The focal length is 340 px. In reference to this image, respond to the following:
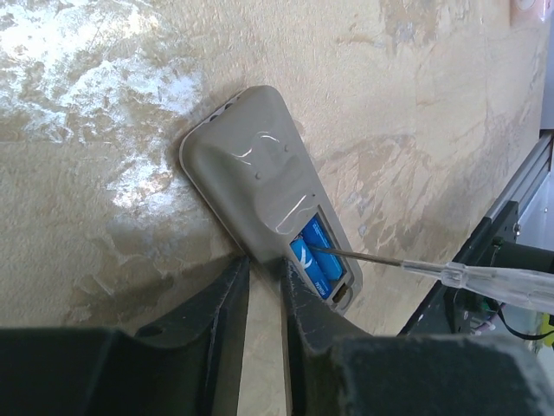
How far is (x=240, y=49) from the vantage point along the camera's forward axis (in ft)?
0.44

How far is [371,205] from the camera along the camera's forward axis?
8.76 inches

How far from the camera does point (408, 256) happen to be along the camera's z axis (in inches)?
10.78

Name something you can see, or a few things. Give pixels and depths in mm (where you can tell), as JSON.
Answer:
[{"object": "table", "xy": [415, 104], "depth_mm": 238}, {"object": "clear-handled screwdriver", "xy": [472, 277]}, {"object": "remote control", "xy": [260, 186], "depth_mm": 132}]

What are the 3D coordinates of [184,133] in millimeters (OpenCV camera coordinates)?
(-37, -29, 126)

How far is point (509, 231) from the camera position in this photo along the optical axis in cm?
42.9

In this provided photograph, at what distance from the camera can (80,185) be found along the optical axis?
0.347 ft

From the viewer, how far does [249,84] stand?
141 millimetres

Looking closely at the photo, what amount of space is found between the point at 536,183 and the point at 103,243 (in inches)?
24.08

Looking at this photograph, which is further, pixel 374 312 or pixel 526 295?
pixel 374 312

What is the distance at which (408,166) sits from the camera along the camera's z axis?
246 mm

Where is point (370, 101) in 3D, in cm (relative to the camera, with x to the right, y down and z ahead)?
(5.3, -6.5, 20.1)

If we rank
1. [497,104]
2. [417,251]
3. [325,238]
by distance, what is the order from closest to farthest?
[325,238] → [417,251] → [497,104]

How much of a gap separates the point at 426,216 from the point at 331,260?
15.0 centimetres

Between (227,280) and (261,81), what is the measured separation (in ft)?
0.28

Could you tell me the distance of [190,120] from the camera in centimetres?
12.6

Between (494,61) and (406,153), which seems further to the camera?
(494,61)

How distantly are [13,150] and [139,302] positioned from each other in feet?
0.21
